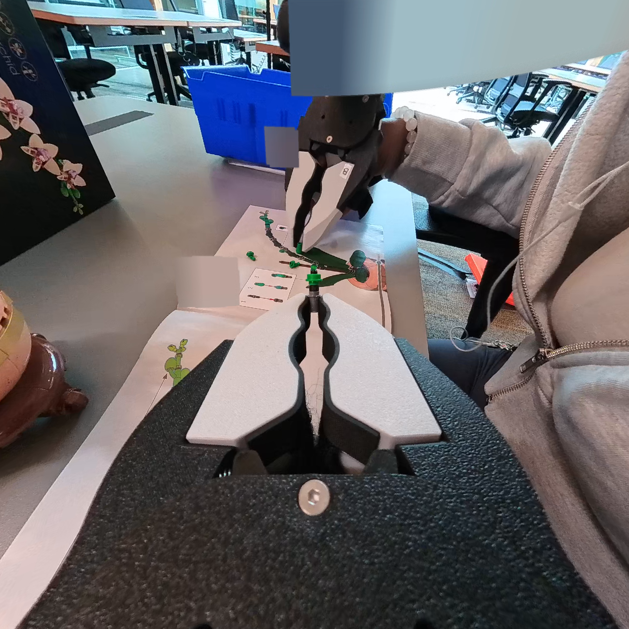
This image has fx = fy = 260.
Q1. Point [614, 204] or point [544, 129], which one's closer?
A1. Point [614, 204], it seems.

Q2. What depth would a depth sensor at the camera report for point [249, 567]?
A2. Around 4.2 centimeters.

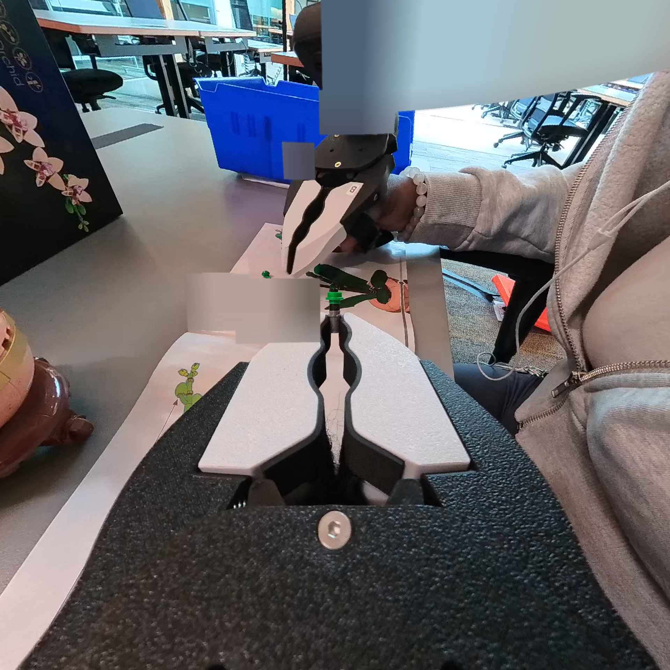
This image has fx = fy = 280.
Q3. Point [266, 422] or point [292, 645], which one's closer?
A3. Point [292, 645], it seems.

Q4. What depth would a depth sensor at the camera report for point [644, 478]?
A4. Around 13.8 centimeters.

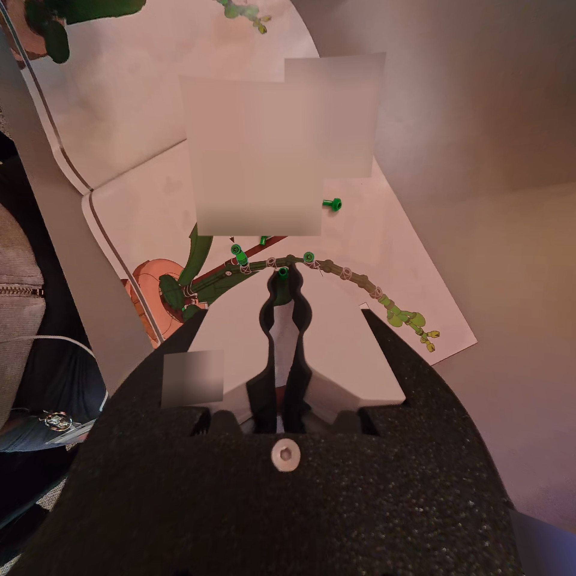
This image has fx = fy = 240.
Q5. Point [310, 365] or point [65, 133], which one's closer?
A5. Point [310, 365], it seems.

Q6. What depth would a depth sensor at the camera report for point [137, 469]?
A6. Around 4.7 centimeters.

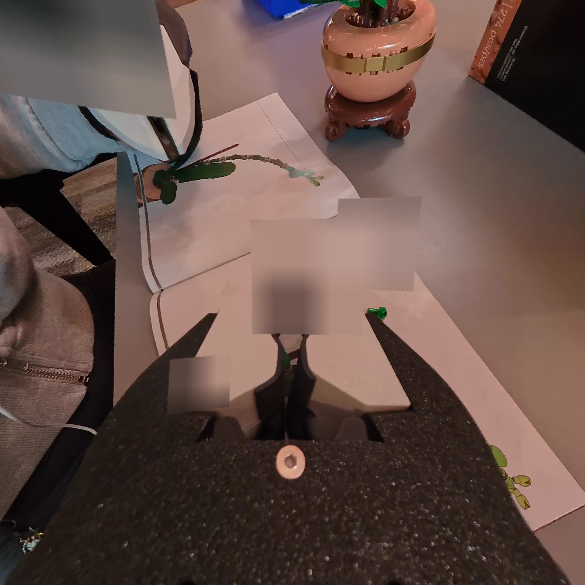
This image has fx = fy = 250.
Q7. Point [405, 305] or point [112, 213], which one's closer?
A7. Point [405, 305], it seems.

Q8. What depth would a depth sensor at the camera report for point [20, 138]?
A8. Around 23.2 centimeters.

